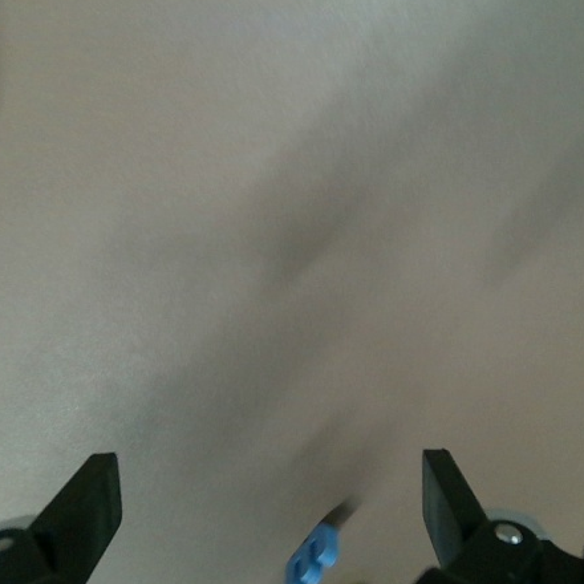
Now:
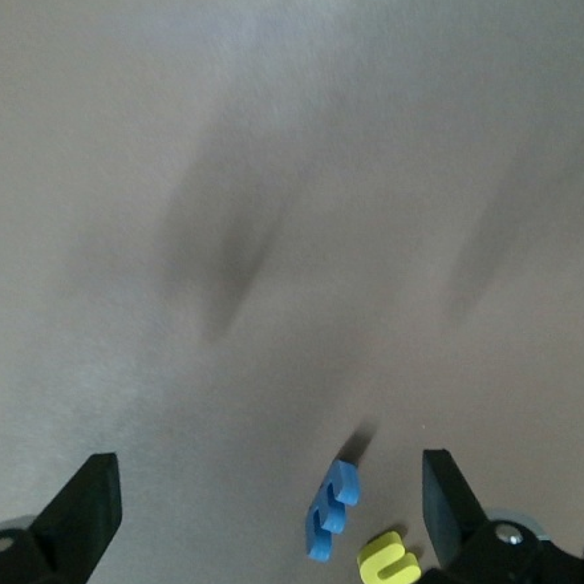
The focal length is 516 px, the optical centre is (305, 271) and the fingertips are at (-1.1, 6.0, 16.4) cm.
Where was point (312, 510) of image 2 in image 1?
[294, 559]
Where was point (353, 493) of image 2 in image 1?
[332, 555]
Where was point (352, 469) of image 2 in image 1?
[334, 534]
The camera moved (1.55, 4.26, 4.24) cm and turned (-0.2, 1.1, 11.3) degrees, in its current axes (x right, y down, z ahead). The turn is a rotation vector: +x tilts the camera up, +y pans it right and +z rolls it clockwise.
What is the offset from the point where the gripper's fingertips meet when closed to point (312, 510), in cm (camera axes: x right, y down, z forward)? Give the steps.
Same point in image 1: (294, 559)
Lens distortion: small
Corrected for the turn = (294, 559) rotated by (0.2, -1.1, -11.3) degrees = (341, 554)
Disparity in y = 554 - 510 = 44 px
Pixels from centre = 554 - 271 = 283 px
Depth = (focal length * move down - pixels from centre * move ahead) / disparity = (516 * 4.26 - 283 * 4.24) / 44 = (2198.16 - 1199.92) / 44 = 998.24 / 44 = 22.7 cm
Right of the camera = (x - centre x) * depth / focal length = (312 - 305) * 22.7 / 516 = 0.3 cm
Down from the camera = (y - centre y) * depth / focal length = (510 - 271) * 22.7 / 516 = 10.5 cm
Offset = (right, down, depth) - fingertips = (0.3, 10.5, 22.7) - (-1.1, 6.0, 16.4) = (1.4, 4.5, 6.3) cm
Is that point where the fingertips would close? no
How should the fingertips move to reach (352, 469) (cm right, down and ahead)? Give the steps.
Same point in image 1: (334, 534)
Lens distortion: small
Corrected for the turn = (334, 534) rotated by (0.2, -1.1, -11.3) degrees = (375, 522)
Disparity in y = 522 - 469 = 53 px
Pixels from centre = 522 - 271 = 251 px
Depth = (focal length * move down - pixels from centre * move ahead) / disparity = (516 * 4.26 - 251 * 4.24) / 53 = (2198.16 - 1064.24) / 53 = 1133.92 / 53 = 21.4 cm
Right of the camera = (x - centre x) * depth / focal length = (352 - 305) * 21.4 / 516 = 1.9 cm
Down from the camera = (y - centre y) * depth / focal length = (469 - 271) * 21.4 / 516 = 8.2 cm
Offset = (right, down, depth) - fingertips = (1.9, 8.2, 21.4) - (-1.1, 6.0, 16.4) = (3.0, 2.2, 5.0) cm
Is that point where the fingertips would close? no
